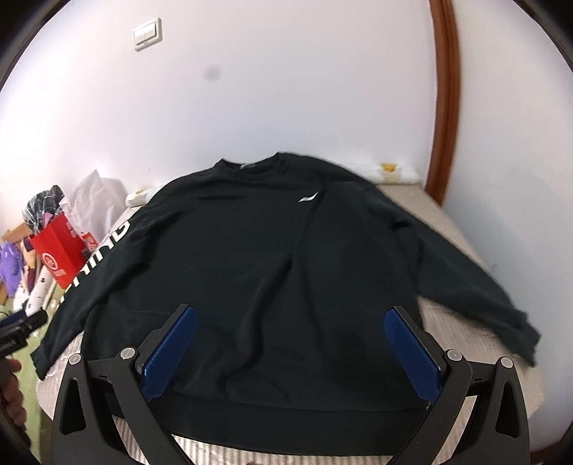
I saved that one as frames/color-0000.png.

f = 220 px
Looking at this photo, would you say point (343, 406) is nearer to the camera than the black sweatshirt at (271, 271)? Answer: yes
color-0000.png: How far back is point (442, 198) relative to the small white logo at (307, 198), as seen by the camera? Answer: around 84 mm
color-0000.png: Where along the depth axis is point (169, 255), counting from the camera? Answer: around 362 mm
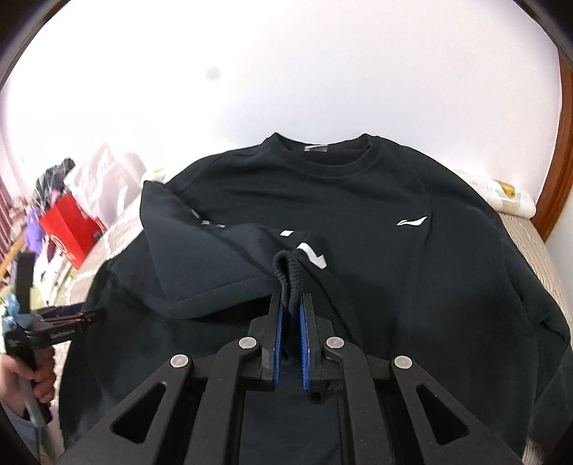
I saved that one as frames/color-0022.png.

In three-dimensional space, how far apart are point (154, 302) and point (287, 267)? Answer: around 174 mm
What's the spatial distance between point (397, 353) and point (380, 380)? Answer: around 104 mm
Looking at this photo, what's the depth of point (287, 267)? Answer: around 133 mm
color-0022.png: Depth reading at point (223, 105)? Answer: around 320 mm
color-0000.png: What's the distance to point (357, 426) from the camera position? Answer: around 151 mm
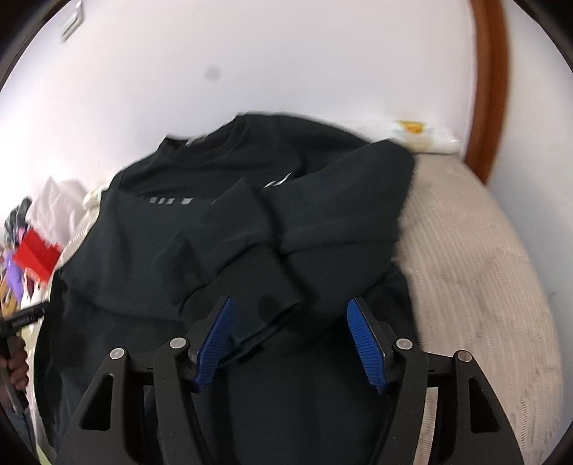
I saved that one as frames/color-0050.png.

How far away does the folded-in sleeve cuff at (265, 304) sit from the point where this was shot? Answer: around 143 mm
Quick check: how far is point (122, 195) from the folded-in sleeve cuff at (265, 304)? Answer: around 382 mm
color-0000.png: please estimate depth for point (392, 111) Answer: around 457 mm
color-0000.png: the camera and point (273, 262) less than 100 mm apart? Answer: no
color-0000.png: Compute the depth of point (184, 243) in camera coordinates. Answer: around 386 mm
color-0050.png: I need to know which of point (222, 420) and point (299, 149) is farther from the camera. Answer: point (299, 149)
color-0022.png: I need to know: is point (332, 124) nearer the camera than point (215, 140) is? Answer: yes
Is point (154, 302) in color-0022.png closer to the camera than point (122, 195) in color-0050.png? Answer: yes
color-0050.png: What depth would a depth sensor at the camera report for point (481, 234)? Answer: around 191 mm
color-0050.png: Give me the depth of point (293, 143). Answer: around 300 mm
